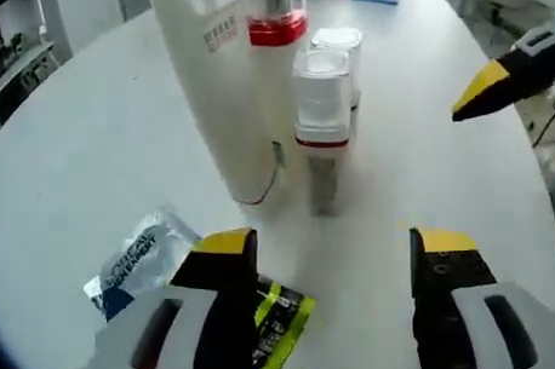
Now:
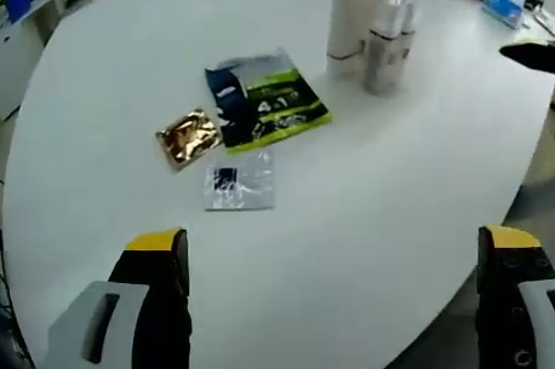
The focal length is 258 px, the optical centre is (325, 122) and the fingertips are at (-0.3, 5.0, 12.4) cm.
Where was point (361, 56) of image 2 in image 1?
[286, 167]
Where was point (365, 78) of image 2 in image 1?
[313, 200]
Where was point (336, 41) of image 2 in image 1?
[242, 182]
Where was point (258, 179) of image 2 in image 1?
out of view
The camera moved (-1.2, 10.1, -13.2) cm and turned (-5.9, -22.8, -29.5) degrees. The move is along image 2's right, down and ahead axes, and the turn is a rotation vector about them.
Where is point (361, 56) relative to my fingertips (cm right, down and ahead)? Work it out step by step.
In image 1: (286, 167)
Lens distortion: small
With the camera's turn undone = (286, 167) rotated by (5.9, 22.8, 29.5) degrees = (375, 142)
Disparity in y = 142 − 56 = 86 px
Pixels from centre = 142 − 122 = 20 px
Depth = (focal length × move down − pixels from centre × move ahead) / disparity = (258 × 10.1 − 20 × (-13.2)) / 86 = (2605.8 − (-264)) / 86 = 2869.8 / 86 = 33.4 cm
Right of the camera ≈ 4.9 cm
Down from the camera ≈ -8.9 cm
Offset = (right, down, depth) − fingertips = (4.9, -8.9, 33.4) − (-0.3, 5.0, 12.4) = (5.2, -13.9, 21.0) cm
Is that point where the fingertips would close? no
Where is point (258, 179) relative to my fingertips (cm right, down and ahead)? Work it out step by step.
In image 1: out of view, so can't triangulate
Depth ≈ 22.4 cm
Right of the camera ≈ -6.0 cm
Down from the camera ≈ 5.2 cm
Offset = (right, down, depth) − fingertips = (-6.0, 5.2, 22.4) − (-0.3, 5.0, 12.4) = (-5.7, 0.2, 10.0) cm
Is that point where the fingertips would close? no
